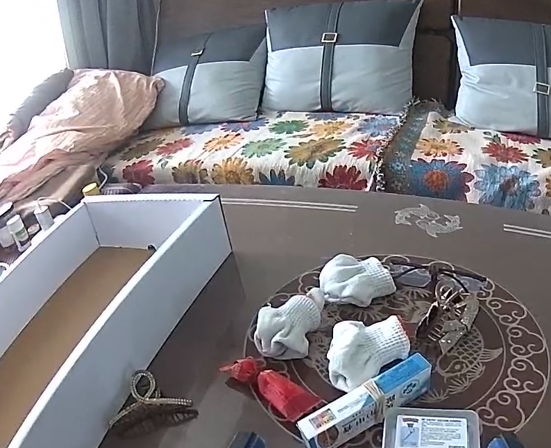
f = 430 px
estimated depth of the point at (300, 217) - 30 inches
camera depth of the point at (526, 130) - 46 inches
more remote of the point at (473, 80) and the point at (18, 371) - The point at (473, 80)
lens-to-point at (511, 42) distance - 46 inches
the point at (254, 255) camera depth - 27 inches
